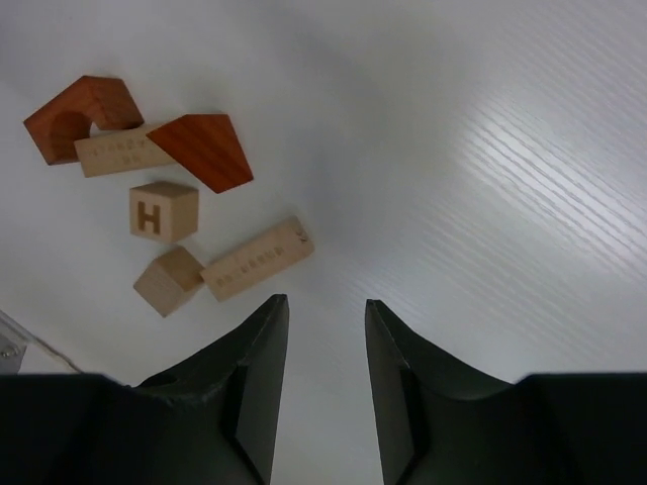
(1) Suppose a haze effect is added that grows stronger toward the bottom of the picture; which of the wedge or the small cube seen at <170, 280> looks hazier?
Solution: The small cube.
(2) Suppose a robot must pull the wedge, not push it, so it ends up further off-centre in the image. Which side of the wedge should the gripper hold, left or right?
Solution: Left.
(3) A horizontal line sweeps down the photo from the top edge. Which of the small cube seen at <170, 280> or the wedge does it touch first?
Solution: The wedge.
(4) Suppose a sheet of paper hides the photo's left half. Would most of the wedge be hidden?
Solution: Yes.
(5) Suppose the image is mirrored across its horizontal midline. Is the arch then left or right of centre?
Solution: Left.
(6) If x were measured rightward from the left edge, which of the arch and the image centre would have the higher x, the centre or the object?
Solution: The centre.
